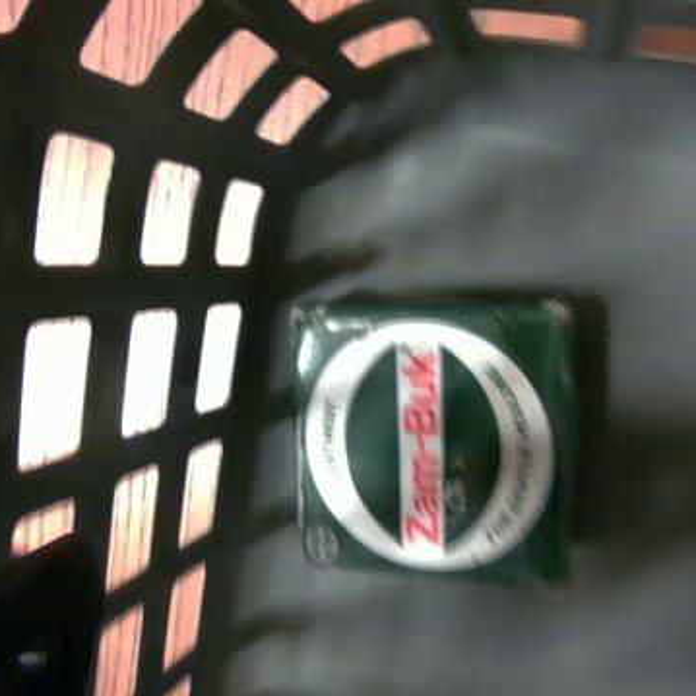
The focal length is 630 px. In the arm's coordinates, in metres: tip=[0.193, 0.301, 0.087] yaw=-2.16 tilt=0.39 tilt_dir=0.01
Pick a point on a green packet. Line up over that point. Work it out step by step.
Green packet: at (439, 413)
Spot straight below the gripper: (440, 476)
Gap right in the image ~ 0.000 m
Gap up in the image ~ 0.014 m
Image right, in the arm's axes = (cos(yaw), sin(yaw)) = (cos(-2.16), sin(-2.16)) = (-0.556, -0.831)
Image up, in the arm's axes = (-sin(yaw), cos(yaw)) = (0.831, -0.556)
Move = gap right * image right + gap up * image up = 0.000 * (-0.556, -0.831) + 0.014 * (0.831, -0.556) = (0.012, -0.008) m
New position = tip + move = (0.193, 0.301) + (0.012, -0.008) = (0.205, 0.293) m
Distance to move = sqrt(0.012**2 + (-0.008)**2) = 0.014 m
Lined up to begin with (within 0.02 m)? 0.014 < 0.02, so yes
